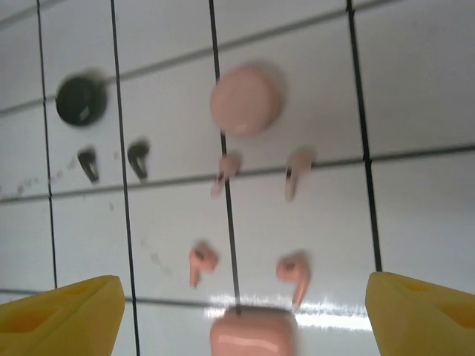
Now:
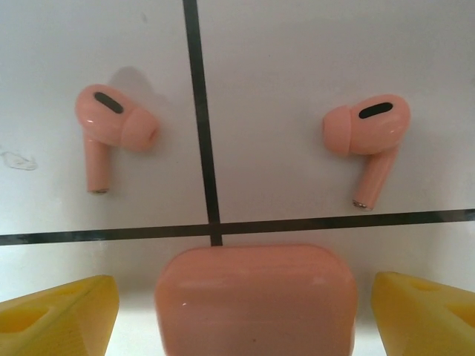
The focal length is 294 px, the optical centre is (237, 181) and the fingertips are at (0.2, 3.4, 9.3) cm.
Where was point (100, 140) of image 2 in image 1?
[195, 268]
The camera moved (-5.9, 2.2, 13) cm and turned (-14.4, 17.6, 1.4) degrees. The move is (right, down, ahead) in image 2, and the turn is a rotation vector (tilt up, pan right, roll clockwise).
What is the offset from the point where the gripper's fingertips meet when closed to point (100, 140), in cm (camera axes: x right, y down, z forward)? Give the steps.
Same point in image 1: (195, 268)
Lens distortion: small
Without the rotation = (195, 268) rotated by (14.4, -17.6, -1.4) degrees = (101, 198)
Disparity in y = 198 − 140 = 58 px
Pixels from centre = 198 − 181 = 17 px
Depth = (focal length × move down − pixels from centre × move ahead) / disparity = (294 × 2.2 − 17 × 13) / 58 = (646.8 − 221) / 58 = 425.8 / 58 = 7.3 cm
Right of the camera = (x − centre x) × depth / focal length = (100 − 237) × 7.3 / 294 = -3.4 cm
Down from the camera = (y − centre y) × depth / focal length = (140 − 181) × 7.3 / 294 = -1.0 cm
Offset = (right, down, depth) − fingertips = (-3.4, -1.0, 7.3) − (0.2, 3.4, 9.3) = (-3.6, -4.4, -2.0) cm
Between the fingers? no
